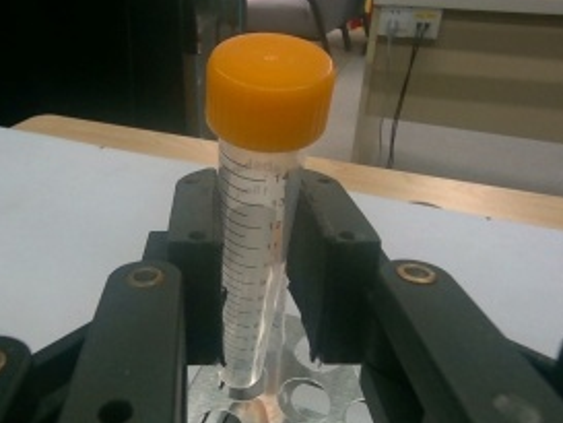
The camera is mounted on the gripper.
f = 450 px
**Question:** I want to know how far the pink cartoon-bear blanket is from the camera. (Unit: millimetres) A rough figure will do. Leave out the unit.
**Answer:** Not in frame.

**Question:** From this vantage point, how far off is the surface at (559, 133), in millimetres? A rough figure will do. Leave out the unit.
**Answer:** 1396

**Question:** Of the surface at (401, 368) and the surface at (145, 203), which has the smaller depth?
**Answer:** surface at (401, 368)

